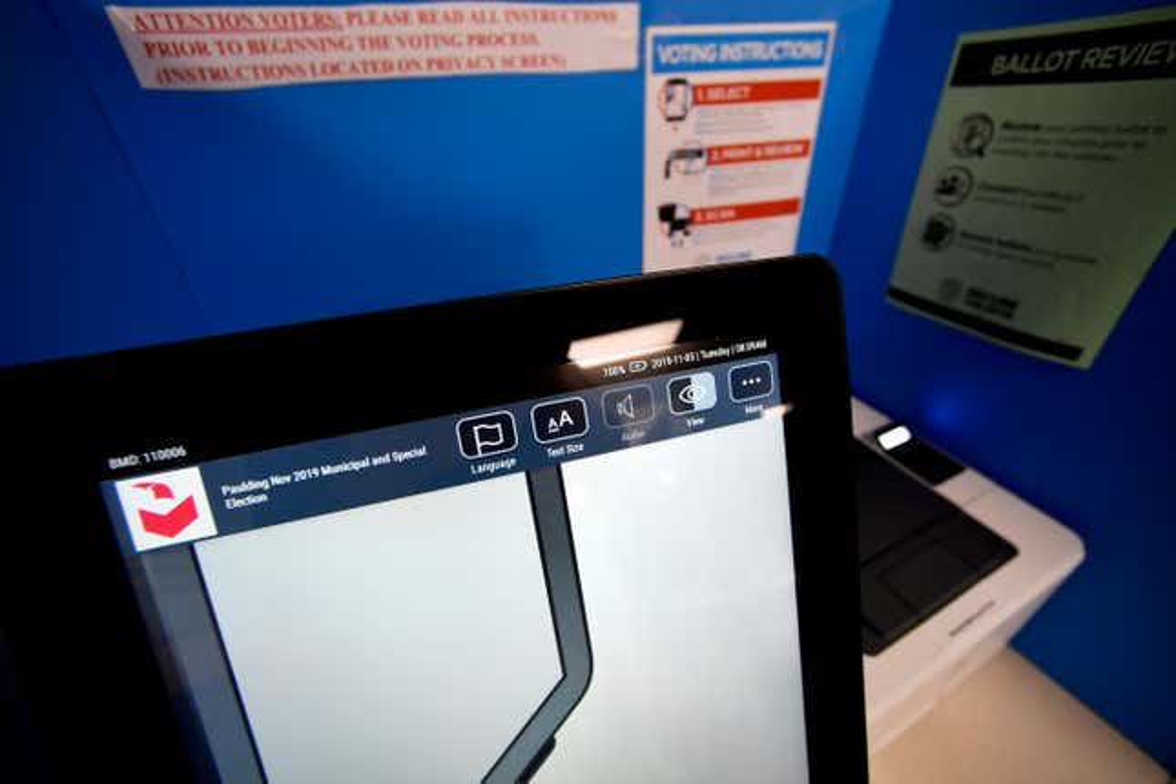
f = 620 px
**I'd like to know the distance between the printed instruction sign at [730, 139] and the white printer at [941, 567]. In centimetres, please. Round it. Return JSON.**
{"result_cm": 50}

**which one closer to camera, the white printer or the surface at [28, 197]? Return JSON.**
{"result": "surface at [28, 197]"}

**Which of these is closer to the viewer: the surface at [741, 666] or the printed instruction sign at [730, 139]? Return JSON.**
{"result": "surface at [741, 666]"}

